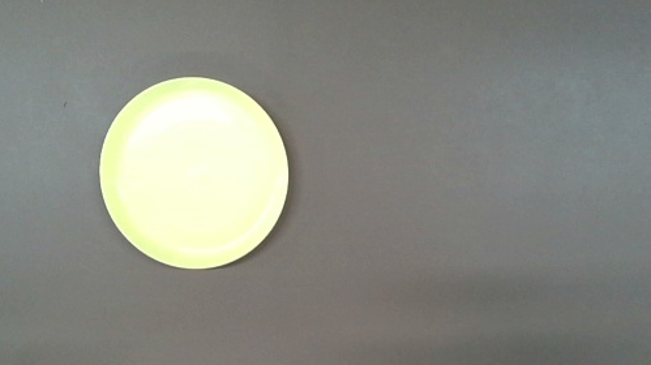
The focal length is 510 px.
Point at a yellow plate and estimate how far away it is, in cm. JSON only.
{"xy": [195, 170], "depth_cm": 50.2}
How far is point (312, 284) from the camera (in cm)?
51.7
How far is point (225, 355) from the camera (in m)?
0.531
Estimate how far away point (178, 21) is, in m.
0.485
